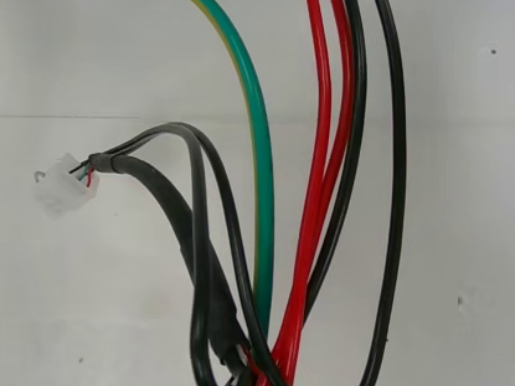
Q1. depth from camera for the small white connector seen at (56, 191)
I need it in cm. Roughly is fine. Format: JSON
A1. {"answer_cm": 22}

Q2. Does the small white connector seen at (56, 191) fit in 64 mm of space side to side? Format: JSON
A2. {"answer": true}

